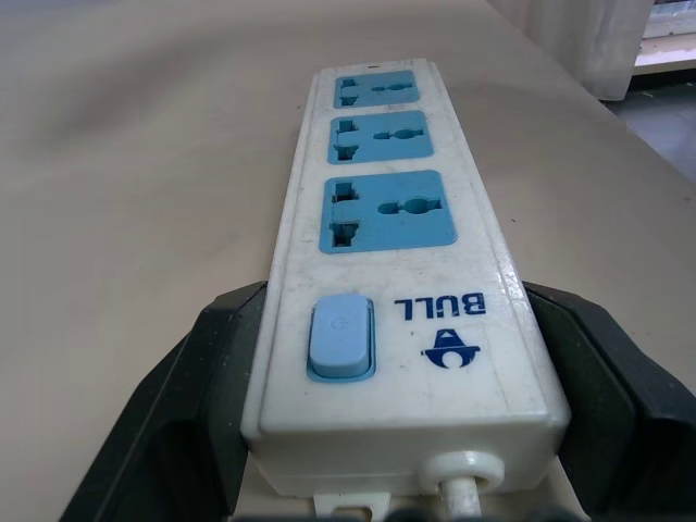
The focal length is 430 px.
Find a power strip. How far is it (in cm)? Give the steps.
Position in the image: (392, 250)
Opposite edges: (258, 342), (507, 249)
Apparent size = √((507 − 258)² + (342 − 249)²) = 266 px
Real size ≈ 5.7 cm
Distance from the camera = focal length × real size ÷ apparent size = 430 × 5.7 ÷ 266 = 9.2 cm
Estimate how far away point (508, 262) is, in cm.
9.3
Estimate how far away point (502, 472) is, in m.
0.075
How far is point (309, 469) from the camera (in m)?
0.079
